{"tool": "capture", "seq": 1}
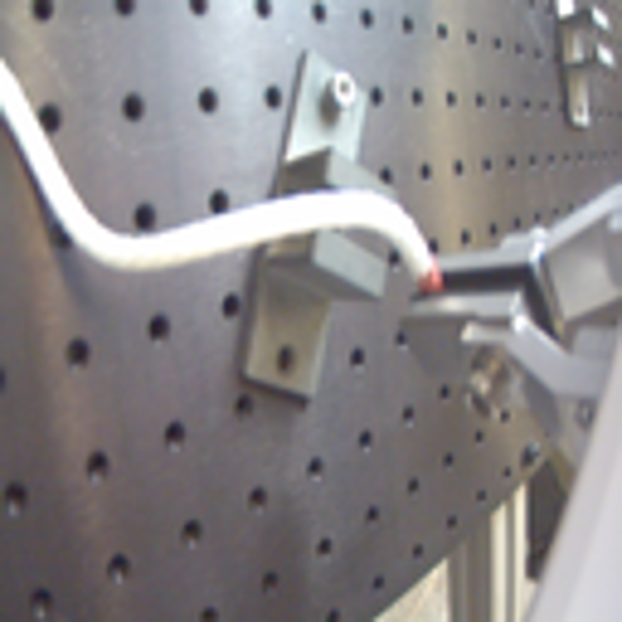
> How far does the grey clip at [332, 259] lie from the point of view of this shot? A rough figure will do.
15 cm.
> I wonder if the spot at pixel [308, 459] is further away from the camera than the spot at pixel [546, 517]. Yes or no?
No.
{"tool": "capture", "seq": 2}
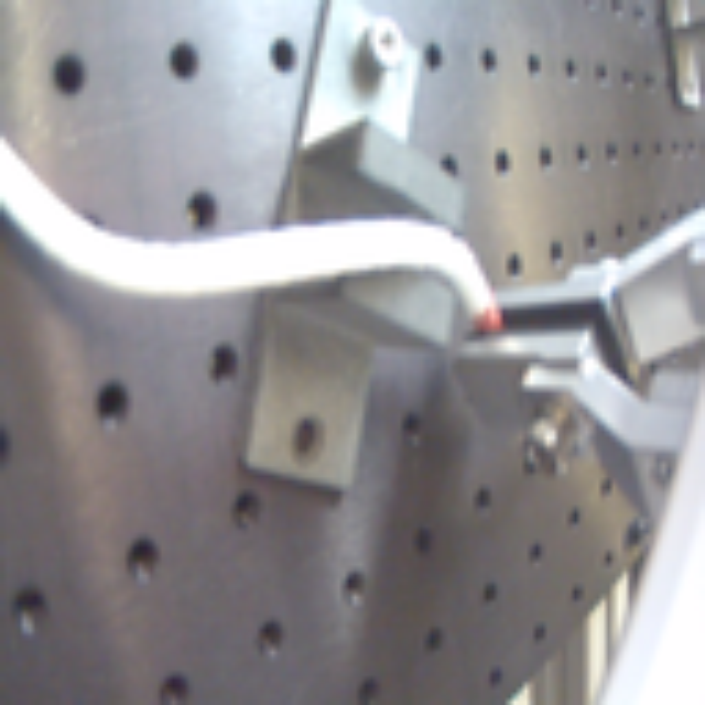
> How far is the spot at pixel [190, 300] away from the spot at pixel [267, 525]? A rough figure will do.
4 cm.
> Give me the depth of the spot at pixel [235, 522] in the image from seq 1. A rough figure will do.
16 cm.
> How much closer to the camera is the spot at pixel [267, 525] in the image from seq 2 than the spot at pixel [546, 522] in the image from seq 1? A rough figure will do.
94 cm.
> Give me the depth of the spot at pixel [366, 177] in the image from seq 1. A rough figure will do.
16 cm.
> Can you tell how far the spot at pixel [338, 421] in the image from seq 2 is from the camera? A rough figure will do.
13 cm.
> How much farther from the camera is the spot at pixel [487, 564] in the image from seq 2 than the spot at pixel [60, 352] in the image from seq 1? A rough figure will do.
5 cm.
